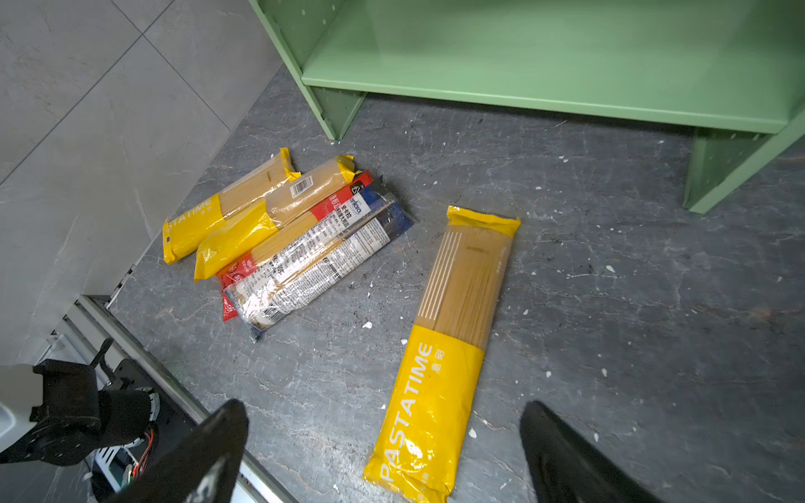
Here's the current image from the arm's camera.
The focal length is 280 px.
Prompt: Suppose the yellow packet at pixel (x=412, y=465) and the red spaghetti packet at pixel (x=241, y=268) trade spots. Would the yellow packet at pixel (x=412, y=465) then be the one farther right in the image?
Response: No.

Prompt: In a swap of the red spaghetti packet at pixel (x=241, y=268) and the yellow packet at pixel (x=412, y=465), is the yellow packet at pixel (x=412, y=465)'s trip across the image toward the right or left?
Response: Left.

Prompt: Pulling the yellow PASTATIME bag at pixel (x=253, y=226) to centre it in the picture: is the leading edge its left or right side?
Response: Right.

